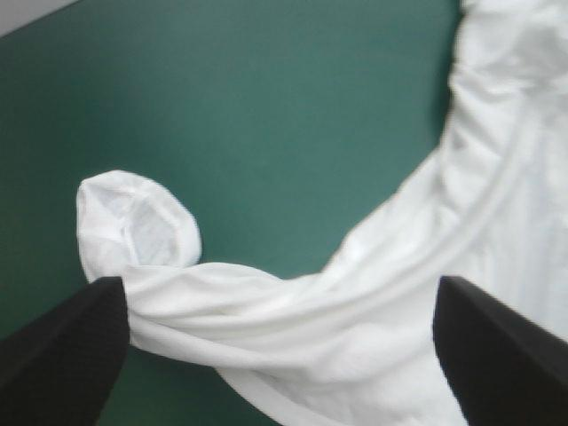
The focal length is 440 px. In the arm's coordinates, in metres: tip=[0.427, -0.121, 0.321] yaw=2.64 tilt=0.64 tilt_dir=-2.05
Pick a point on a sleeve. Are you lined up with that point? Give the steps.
Sleeve: pixel (138, 227)
Going straight down, the gripper lands at: (289, 312)
Gap right in the image ≈ -0.119 m
Gap up in the image ≈ 0.069 m
Image right, in the arm's axes = (cos(yaw), sin(yaw)) = (cos(2.64), sin(2.64)) = (-0.877, 0.481)
Image up, in the arm's axes = (-sin(yaw), cos(yaw)) = (-0.481, -0.877)
Move = gap right × image right + gap up × image up = -0.119 × (-0.877, 0.481) + 0.069 × (-0.481, -0.877) = (0.071, -0.118) m
New position = tip + move = (0.427, -0.121) + (0.071, -0.118) = (0.498, -0.239) m
Distance to move = √(0.071² + (-0.118)²) = 0.138 m
Lined up (within 0.02 m)? 0.138 ≥ 0.02, so no
